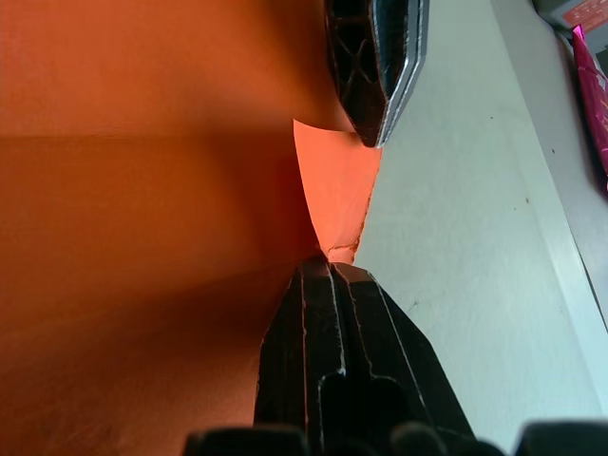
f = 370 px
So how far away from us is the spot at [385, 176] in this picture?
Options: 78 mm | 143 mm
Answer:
143 mm
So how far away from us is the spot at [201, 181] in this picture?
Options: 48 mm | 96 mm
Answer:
96 mm
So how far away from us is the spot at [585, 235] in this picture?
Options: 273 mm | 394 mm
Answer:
273 mm
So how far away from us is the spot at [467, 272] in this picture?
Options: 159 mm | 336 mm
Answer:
159 mm
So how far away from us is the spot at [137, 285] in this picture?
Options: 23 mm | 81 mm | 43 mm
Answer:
81 mm
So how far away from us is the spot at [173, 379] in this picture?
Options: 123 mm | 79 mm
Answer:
79 mm
